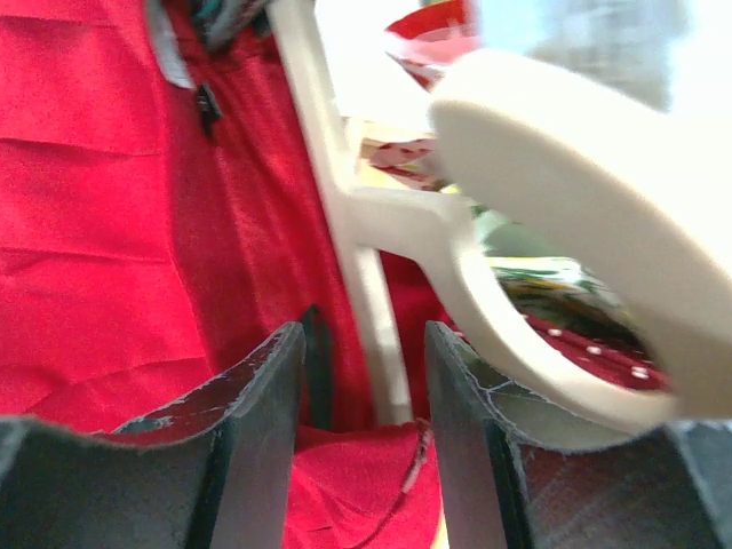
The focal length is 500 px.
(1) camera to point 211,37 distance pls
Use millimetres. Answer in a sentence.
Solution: Looking through the camera, point 211,37 is about 166 millimetres away.
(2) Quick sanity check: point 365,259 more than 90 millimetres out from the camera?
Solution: yes
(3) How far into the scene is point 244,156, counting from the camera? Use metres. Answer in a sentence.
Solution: Point 244,156 lies at roughly 0.184 metres from the camera.
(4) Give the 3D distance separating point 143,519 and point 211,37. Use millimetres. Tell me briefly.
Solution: Straight-line distance, point 143,519 to point 211,37: 160 millimetres.
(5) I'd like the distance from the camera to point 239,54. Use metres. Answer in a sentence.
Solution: In this image, the depth of point 239,54 is roughly 0.171 metres.
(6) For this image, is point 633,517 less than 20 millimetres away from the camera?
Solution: no
